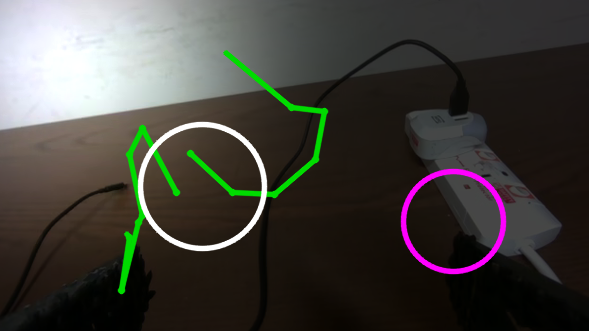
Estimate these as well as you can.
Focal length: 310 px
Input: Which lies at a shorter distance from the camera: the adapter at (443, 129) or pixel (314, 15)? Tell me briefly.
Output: It looks like the adapter at (443, 129) is nearer.
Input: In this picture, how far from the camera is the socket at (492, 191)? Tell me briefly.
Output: It's 26.9 cm away.
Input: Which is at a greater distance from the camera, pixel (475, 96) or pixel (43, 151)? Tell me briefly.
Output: That would be pixel (43, 151).
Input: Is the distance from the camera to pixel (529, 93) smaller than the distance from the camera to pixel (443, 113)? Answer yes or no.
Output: No.
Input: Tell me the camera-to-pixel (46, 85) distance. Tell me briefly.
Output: 59.5 cm, roughly.
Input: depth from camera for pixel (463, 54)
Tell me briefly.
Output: Roughly 56.2 cm.
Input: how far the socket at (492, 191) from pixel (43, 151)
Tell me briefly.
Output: It's about 68.2 cm.
